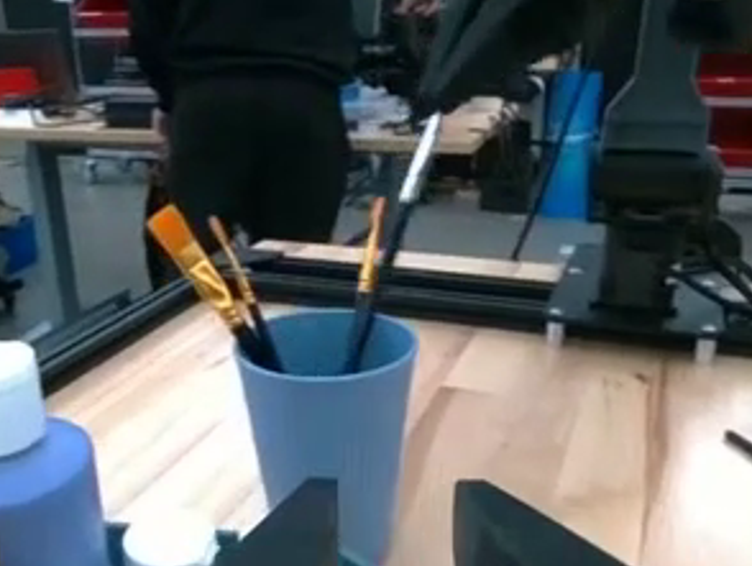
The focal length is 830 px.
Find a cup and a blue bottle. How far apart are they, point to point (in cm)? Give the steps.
Cup: pixel (326, 413), depth: about 35.2 cm
Blue bottle: pixel (1, 459), depth: about 20.8 cm
Offset in the image plane: about 8.2 cm
Depth offset = 35.2 - 20.8 = 14.4 cm
Total distance = sqrt(offset in the image plane^2 + depth offset^2) = sqrt(8.2^2 + 14.4^2) = 16.6 cm
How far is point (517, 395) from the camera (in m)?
0.555
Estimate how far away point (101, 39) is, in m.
4.898
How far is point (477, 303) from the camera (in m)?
0.675
